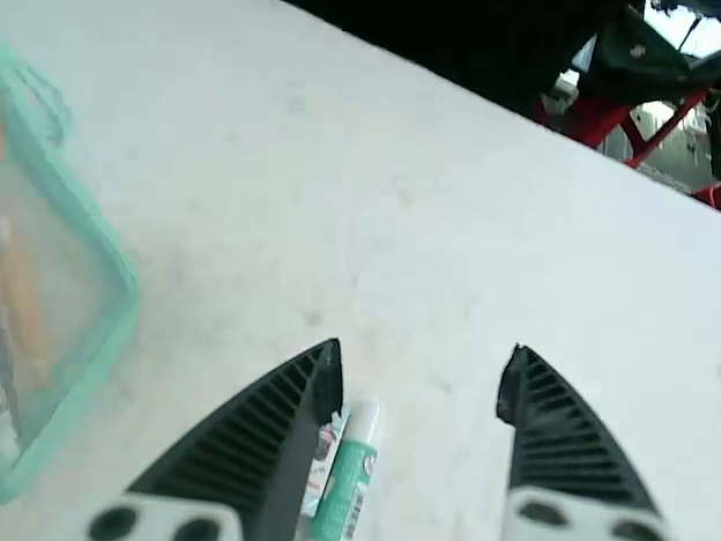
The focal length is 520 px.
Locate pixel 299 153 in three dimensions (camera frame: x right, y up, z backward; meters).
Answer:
(-0.042, 0.081, -0.360)

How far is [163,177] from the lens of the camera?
323mm

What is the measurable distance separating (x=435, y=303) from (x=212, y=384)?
5.61 inches

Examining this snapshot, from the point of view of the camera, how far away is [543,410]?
0.103 m

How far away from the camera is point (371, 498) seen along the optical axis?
265 millimetres

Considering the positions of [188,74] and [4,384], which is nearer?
[4,384]

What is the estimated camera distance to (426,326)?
12.62 inches

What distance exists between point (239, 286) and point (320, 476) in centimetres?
11.6

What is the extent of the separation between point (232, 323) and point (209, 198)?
84 mm

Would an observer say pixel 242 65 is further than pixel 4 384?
Yes

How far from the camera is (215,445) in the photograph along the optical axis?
0.093 metres

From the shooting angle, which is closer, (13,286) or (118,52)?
(13,286)

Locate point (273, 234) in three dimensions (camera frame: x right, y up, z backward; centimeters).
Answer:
(-5.4, 2.3, -32.4)

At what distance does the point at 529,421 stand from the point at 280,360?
203 millimetres

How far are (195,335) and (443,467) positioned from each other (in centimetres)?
15.1

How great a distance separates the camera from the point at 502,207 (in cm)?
38.5

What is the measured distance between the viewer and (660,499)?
0.306 meters

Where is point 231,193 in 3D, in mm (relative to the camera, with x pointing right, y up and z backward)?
(-81, 48, -329)

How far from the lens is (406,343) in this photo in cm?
31.1

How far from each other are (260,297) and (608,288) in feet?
0.811

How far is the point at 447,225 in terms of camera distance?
1.193 ft
